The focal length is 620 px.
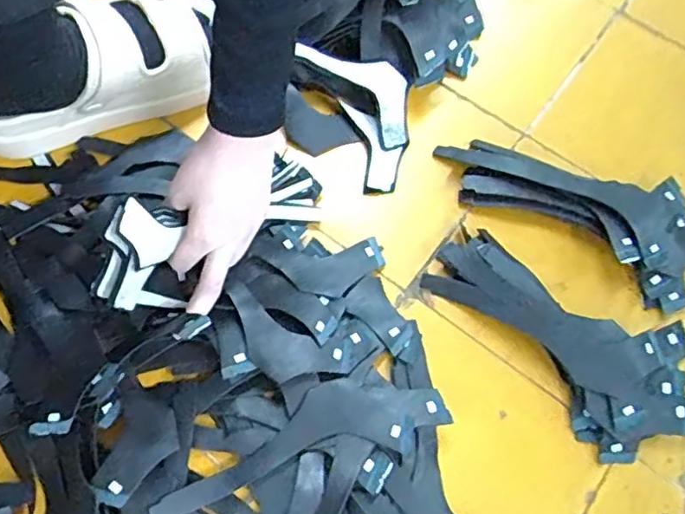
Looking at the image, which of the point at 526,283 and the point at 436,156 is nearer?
the point at 526,283

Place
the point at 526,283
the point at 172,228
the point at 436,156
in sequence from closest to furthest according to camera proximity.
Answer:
the point at 172,228, the point at 526,283, the point at 436,156

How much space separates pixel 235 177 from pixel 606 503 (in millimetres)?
364

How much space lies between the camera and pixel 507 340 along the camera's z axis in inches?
19.90

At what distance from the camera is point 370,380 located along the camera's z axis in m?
0.477

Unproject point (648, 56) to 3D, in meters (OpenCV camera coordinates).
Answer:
(0.284, -0.187, 0.603)

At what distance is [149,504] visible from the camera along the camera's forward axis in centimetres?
43.1

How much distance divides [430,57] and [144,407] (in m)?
0.386

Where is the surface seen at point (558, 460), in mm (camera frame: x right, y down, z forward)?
(162, 153, 480)

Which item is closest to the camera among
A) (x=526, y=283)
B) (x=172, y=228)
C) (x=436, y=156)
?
(x=172, y=228)

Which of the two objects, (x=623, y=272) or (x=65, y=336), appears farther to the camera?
(x=623, y=272)

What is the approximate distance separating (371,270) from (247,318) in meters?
0.114

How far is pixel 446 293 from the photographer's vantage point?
0.519 meters

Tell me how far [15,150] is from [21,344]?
174 millimetres

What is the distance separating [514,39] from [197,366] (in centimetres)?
51.6

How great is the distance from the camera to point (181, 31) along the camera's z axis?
53.3 cm

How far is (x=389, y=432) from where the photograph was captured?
45.5 cm

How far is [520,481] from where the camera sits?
0.470 meters

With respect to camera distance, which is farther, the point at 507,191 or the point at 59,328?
the point at 507,191

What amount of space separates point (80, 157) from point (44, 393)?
0.212 m

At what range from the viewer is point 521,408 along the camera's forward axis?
1.616 feet

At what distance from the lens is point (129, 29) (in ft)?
1.651

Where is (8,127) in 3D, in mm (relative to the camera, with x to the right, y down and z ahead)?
(-283, -109, 511)
